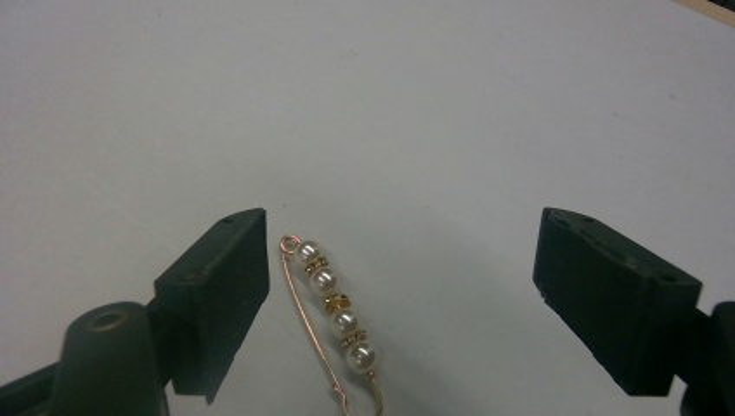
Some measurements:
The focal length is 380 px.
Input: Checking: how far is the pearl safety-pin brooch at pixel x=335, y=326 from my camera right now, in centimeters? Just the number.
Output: 13.7
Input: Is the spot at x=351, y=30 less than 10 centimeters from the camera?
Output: No
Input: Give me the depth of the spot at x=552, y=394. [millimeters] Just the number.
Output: 138
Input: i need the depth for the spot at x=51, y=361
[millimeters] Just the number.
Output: 125
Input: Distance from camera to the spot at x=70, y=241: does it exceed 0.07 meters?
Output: Yes
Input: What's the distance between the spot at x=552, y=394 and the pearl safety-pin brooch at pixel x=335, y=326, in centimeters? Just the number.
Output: 8.4
